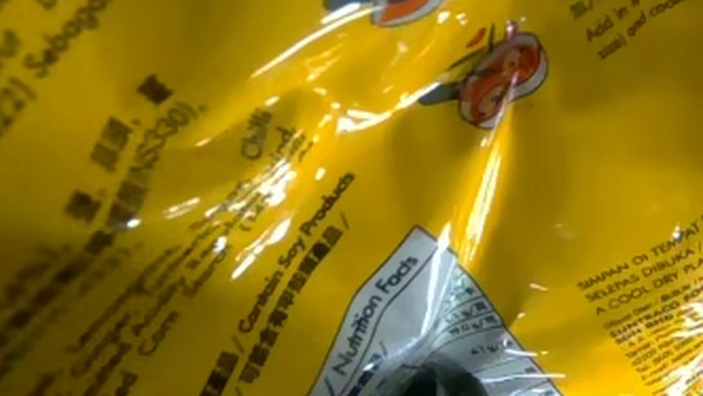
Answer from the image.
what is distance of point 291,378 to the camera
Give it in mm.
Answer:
Approx. 82 millimetres.
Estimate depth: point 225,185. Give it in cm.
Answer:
Approx. 7.4 centimetres.
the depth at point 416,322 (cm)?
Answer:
Approx. 8.9 centimetres.
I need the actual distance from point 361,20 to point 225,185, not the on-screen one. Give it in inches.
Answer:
Approx. 0.9 inches.
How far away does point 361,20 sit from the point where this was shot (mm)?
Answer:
Approx. 76 millimetres.
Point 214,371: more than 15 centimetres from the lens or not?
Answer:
Nope.
